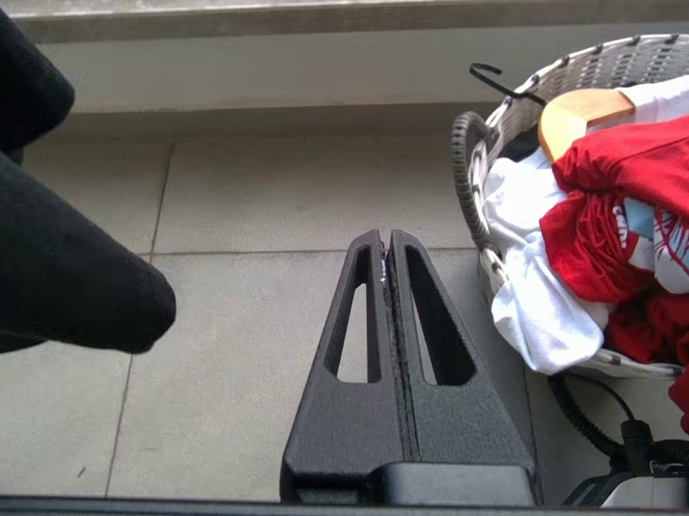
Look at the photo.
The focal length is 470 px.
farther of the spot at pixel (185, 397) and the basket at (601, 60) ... the spot at pixel (185, 397)
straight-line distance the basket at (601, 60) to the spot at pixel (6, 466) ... 94.4 centimetres
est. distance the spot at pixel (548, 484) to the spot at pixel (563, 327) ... 36.5 centimetres
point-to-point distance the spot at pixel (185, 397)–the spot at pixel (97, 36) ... 54.3 centimetres
